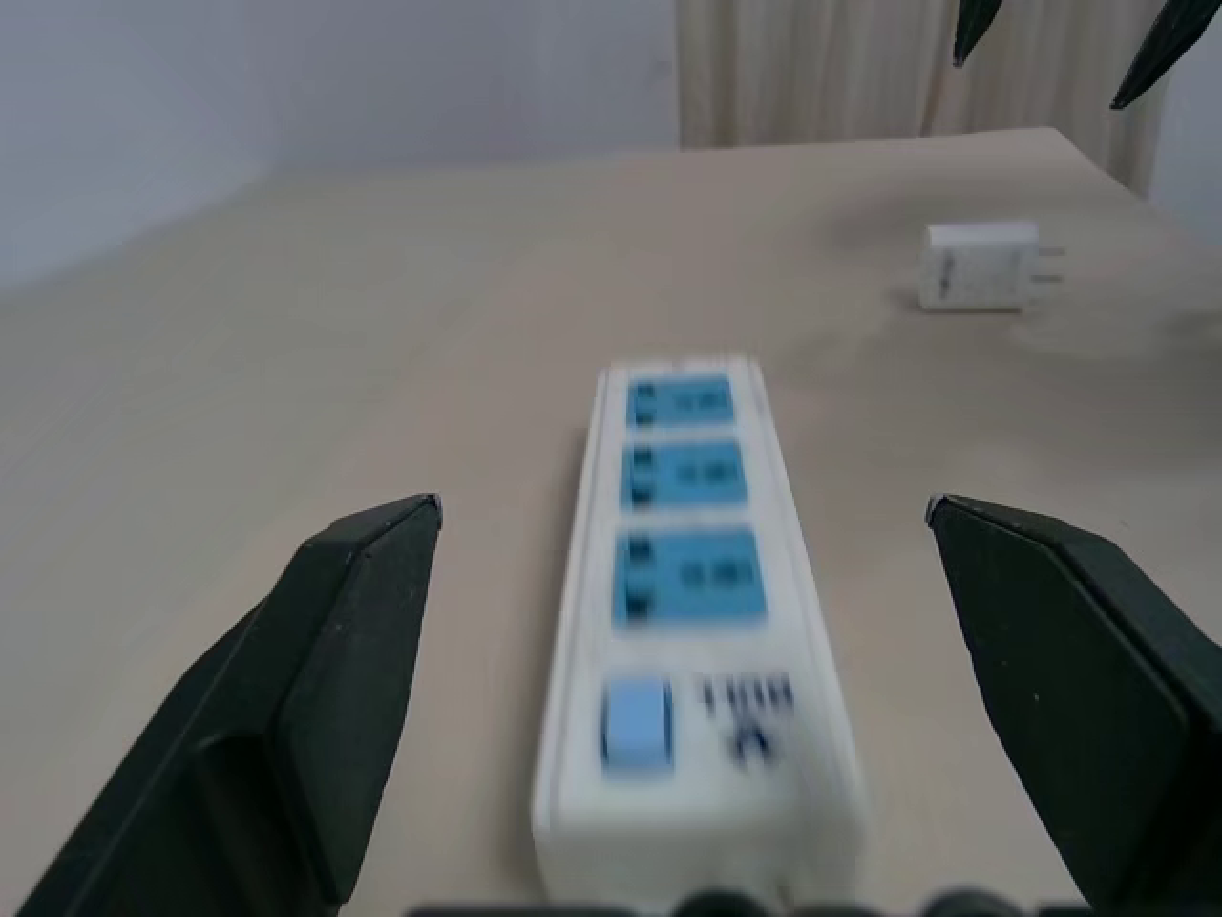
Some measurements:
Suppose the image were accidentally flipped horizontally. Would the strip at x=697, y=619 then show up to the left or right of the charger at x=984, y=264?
Right.
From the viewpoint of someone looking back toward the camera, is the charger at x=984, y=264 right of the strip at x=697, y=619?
No.
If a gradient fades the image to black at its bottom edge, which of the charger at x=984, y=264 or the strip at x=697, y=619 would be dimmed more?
The strip.
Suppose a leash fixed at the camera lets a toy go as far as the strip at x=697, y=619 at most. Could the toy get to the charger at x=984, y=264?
No.
